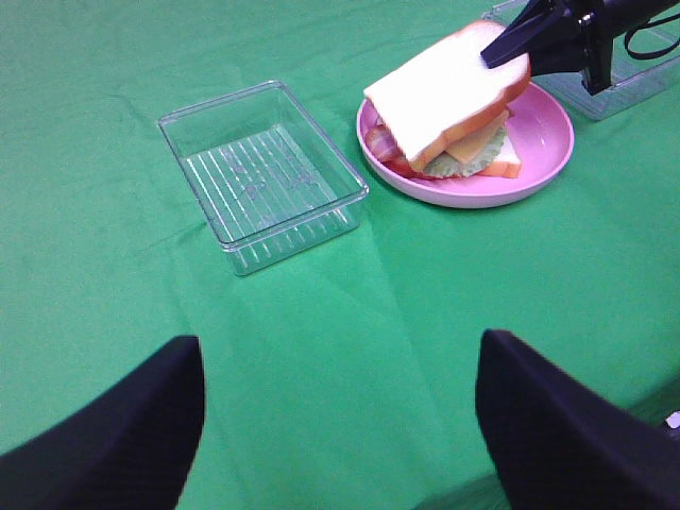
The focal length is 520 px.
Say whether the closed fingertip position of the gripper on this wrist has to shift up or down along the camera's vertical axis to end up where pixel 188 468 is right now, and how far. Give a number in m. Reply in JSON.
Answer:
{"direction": "down", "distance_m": 0.018}

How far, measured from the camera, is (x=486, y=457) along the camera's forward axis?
13.66 inches

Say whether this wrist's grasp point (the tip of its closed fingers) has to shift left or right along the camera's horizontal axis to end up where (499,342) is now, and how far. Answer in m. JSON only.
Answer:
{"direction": "right", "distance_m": 0.033}

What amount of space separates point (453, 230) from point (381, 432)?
7.70 inches

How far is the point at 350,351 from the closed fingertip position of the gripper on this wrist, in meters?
0.284

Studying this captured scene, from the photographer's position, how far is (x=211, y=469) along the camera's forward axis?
34.5 cm

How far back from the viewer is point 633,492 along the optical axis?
0.205 ft

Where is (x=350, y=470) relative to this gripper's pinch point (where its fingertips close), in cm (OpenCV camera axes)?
(0.8, 12.3, 22.2)

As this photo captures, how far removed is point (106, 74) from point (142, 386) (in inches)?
25.70

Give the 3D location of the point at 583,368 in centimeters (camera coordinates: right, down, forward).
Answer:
(17.9, 10.0, 38.6)

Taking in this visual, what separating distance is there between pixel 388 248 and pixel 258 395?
168mm

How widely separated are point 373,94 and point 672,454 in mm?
466

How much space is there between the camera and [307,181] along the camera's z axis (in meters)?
0.520

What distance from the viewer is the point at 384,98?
499 mm

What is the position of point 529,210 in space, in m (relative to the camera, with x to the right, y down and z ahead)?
(0.177, -0.019, 0.488)

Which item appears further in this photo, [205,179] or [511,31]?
[205,179]

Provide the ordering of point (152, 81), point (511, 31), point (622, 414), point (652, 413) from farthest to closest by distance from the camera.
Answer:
point (152, 81)
point (511, 31)
point (652, 413)
point (622, 414)

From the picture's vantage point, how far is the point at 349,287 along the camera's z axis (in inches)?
17.16

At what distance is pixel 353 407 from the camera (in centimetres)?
36.9

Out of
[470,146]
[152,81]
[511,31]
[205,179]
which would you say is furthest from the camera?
[152,81]

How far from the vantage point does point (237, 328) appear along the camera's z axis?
41.3 centimetres

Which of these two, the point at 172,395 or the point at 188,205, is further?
the point at 188,205

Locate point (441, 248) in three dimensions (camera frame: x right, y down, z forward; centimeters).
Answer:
(9.1, 1.4, 46.1)

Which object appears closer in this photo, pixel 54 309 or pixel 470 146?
pixel 54 309

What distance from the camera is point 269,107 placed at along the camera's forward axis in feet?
1.840

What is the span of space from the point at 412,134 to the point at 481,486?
0.285 metres

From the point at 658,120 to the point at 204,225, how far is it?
489mm
